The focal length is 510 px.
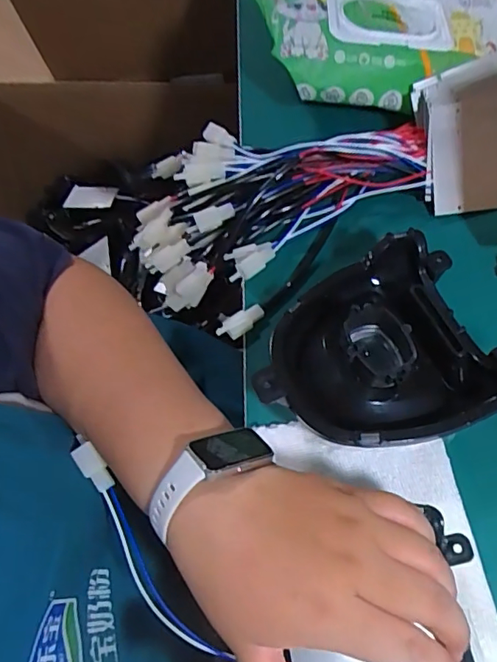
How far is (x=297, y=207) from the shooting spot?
0.407 m

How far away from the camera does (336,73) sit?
414 millimetres

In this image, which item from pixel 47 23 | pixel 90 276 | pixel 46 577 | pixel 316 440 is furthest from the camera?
pixel 47 23

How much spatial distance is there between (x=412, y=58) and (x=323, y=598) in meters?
0.385

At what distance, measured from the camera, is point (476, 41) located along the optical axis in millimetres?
404

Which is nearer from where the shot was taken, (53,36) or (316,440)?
(316,440)

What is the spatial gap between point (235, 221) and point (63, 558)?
258mm

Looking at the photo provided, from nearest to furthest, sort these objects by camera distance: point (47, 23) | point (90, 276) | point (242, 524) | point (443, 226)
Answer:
1. point (242, 524)
2. point (90, 276)
3. point (443, 226)
4. point (47, 23)

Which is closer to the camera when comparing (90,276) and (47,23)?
(90,276)

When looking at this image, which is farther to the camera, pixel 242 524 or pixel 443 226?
pixel 443 226

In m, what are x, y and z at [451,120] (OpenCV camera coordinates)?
(0.154, -0.156, 0.391)

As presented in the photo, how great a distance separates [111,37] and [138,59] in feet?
0.154

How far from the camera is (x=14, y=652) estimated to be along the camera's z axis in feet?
0.788

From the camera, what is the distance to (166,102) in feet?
2.835

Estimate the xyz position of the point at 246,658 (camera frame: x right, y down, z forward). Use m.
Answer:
(-0.001, 0.148, 0.214)

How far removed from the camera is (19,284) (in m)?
0.323

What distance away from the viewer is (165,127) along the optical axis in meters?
0.899

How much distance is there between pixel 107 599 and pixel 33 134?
0.859 meters

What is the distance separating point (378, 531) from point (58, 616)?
0.594 ft

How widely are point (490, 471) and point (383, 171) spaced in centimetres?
24.1

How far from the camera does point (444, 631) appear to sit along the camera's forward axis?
20.4 cm

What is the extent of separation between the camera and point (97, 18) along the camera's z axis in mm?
833

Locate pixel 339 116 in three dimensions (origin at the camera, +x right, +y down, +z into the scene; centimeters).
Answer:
(8.2, -18.5, 46.4)
